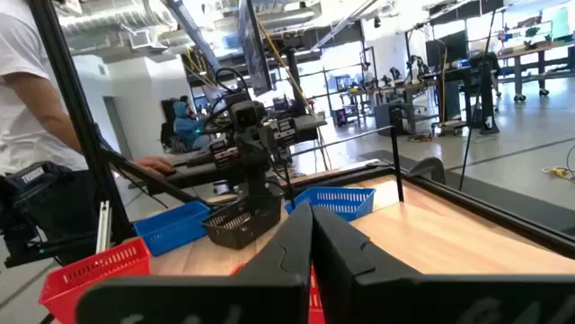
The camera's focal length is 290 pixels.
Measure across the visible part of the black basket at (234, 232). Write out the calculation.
Actual span ~ 16.9 cm
Opposite edges: (210, 239), (280, 204)
Span in pixels = sqrt((280 - 210)**2 + (239 - 204)**2) = 78 px
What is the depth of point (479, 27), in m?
3.940
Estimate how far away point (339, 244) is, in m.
0.074
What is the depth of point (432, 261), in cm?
36.1
